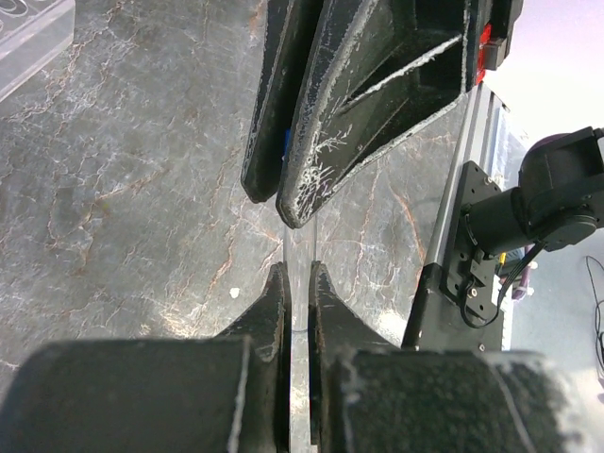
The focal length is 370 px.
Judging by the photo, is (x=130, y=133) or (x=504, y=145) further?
(x=504, y=145)

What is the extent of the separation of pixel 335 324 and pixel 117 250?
0.180m

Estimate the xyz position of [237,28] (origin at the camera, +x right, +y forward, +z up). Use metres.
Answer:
(-0.064, 0.338, 0.183)

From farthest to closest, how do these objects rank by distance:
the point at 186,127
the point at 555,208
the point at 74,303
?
the point at 555,208, the point at 186,127, the point at 74,303

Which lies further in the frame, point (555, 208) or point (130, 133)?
point (555, 208)

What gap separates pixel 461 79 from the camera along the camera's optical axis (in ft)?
0.416

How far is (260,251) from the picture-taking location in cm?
27.4

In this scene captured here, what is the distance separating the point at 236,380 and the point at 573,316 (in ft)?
1.974

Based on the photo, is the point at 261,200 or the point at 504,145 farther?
the point at 504,145

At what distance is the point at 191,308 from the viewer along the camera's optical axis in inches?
9.20

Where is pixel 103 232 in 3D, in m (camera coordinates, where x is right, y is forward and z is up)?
(-0.122, 0.220, -0.003)

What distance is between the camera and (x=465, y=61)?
0.122 m

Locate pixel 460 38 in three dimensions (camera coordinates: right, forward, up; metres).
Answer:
(0.048, 0.116, 0.060)

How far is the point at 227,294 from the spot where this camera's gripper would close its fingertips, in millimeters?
116

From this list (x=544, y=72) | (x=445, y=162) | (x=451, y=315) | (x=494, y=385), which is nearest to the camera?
(x=494, y=385)

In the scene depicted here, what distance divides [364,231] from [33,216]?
0.246 m

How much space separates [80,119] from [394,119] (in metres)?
0.207

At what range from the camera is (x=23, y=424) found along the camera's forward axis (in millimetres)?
30

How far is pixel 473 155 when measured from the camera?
499mm

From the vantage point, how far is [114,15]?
0.273 m

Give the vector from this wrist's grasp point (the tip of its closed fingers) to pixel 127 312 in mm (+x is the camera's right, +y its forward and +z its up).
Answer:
(-103, 64, -31)

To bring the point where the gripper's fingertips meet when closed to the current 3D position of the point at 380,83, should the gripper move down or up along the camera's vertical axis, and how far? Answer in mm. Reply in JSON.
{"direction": "up", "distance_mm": 63}

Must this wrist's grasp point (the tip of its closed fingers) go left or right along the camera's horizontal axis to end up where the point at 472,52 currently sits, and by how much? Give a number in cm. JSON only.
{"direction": "right", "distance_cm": 5.6}

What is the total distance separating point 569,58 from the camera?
52.9 centimetres

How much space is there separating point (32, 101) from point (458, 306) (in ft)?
1.261

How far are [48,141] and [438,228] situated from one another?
1.156 ft

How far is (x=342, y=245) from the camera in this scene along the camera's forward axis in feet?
1.049
